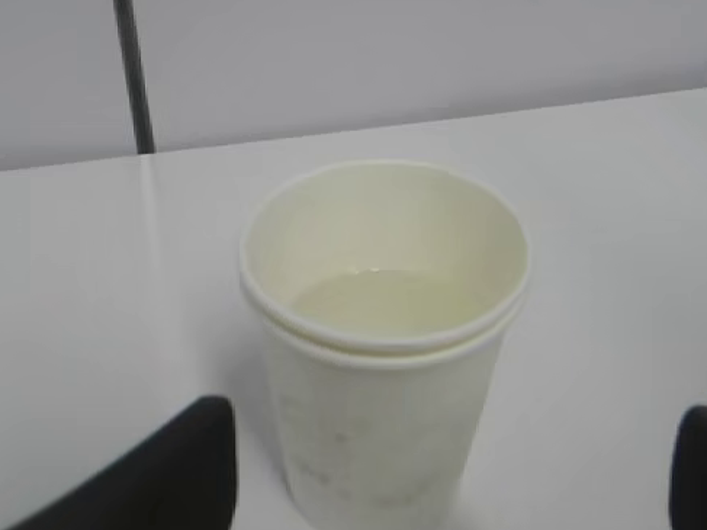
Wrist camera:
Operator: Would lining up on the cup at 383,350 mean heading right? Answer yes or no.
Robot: No.
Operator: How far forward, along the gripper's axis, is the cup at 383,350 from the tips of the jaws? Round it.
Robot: 3 centimetres from the fingertips.
